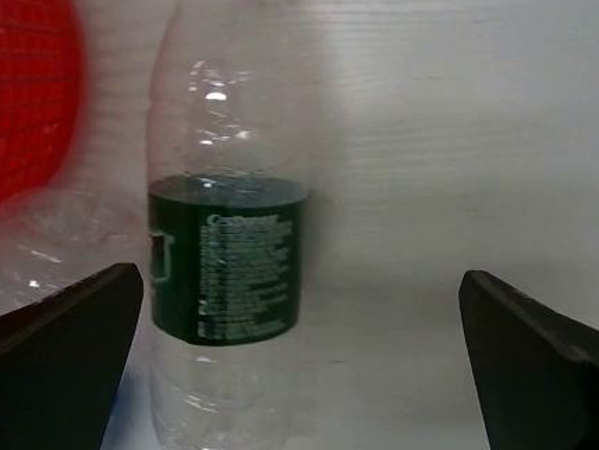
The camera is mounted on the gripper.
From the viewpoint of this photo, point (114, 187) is 27 cm away.
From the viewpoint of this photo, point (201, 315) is 20 cm away.
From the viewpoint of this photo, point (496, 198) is 23 cm away.
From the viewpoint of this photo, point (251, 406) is 22 cm away.
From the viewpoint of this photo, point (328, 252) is 25 cm away.
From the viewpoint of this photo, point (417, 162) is 23 cm away.
